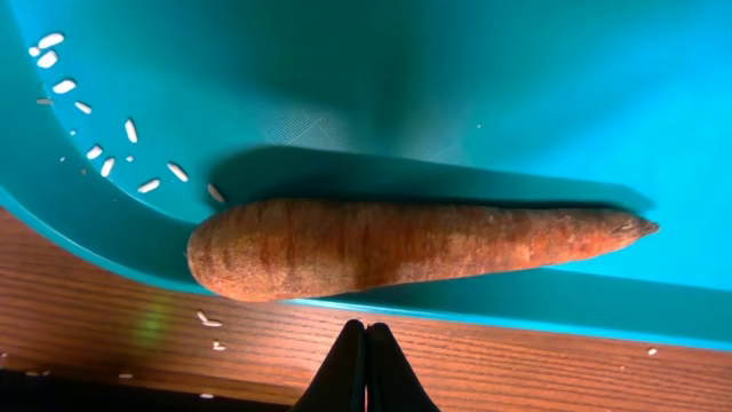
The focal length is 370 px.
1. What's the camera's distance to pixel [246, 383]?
approx. 7.3 inches
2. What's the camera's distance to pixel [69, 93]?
approx. 3.5 inches
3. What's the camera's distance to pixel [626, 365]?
approx. 6.5 inches
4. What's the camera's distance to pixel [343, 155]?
approx. 3.8 inches
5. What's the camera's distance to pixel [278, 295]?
approx. 3.7 inches
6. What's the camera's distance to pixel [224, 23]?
approx. 3.1 inches
